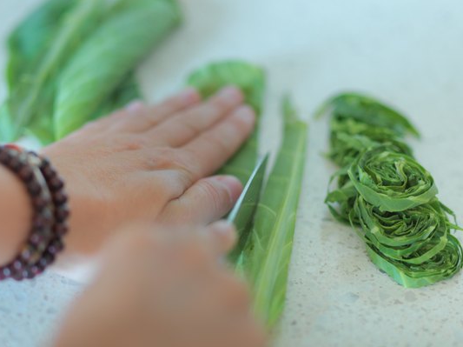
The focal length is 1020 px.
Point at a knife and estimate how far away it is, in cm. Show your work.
Location: (247, 207)
Edge pixels: (231, 260), (264, 155)
Apparent size = sqrt((264 - 231)^2 + (260 - 155)^2) = 110 px
Real size: about 8.1 cm
Depth = focal length * real size / apparent size = 1020 * 8.1 / 110 = 75.1 cm
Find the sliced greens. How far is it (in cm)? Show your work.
Location: (388, 194)
Edge pixels: (340, 95), (433, 283)
Apparent size = sqrt((433 - 340)^2 + (283 - 95)^2) = 210 px
Real size: about 15.3 cm
Depth = focal length * real size / apparent size = 1020 * 15.3 / 210 = 74.3 cm
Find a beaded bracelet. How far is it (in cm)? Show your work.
Location: (41, 206)
Edge pixels: (18, 147), (37, 274)
Apparent size = sqrt((37 - 18)^2 + (274 - 147)^2) = 128 px
Real size: about 8.4 cm
Depth = focal length * real size / apparent size = 1020 * 8.4 / 128 = 66.9 cm
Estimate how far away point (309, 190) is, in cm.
81.3
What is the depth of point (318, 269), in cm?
73.9
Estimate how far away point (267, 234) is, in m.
0.750
